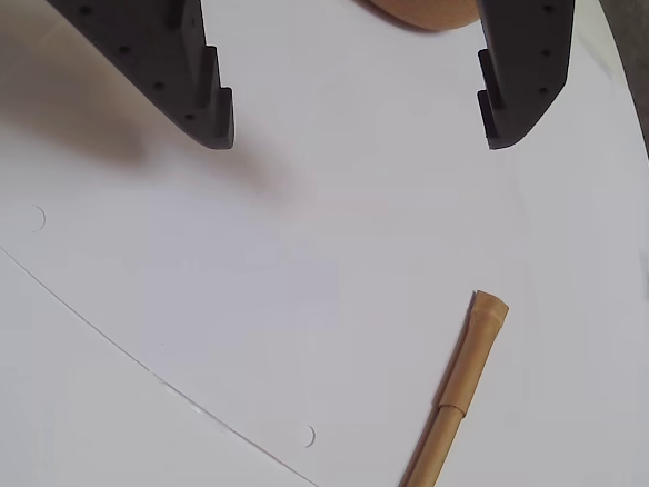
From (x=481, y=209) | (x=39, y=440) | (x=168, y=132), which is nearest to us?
(x=39, y=440)

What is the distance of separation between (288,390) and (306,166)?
0.137m

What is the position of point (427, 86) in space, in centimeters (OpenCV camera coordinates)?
(9.0, -13.9, 24.6)

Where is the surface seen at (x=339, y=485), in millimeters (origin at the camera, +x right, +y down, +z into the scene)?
(8, 137, 157)

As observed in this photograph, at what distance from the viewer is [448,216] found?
0.756ft

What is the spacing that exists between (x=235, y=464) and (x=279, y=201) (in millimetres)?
141

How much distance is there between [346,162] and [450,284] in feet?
0.405

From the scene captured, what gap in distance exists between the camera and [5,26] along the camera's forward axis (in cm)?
12.2

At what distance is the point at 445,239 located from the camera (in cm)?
22.5

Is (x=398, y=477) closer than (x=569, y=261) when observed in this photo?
Yes

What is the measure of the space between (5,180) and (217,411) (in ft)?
0.483

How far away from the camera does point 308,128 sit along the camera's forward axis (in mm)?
188

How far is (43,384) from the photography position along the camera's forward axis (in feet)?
0.357

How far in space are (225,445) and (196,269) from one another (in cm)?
8.8

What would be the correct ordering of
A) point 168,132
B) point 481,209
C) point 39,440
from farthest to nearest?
point 481,209
point 168,132
point 39,440

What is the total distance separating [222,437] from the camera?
0.440 ft

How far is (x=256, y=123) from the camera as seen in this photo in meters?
0.172

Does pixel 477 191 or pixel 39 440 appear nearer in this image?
pixel 39 440

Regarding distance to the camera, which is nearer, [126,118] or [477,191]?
[126,118]

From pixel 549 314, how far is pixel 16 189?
1.278ft

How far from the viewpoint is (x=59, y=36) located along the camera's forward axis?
0.132 meters

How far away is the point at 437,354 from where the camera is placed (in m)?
0.202

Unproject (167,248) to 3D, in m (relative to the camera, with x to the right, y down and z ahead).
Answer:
(-0.082, 0.003, 0.138)
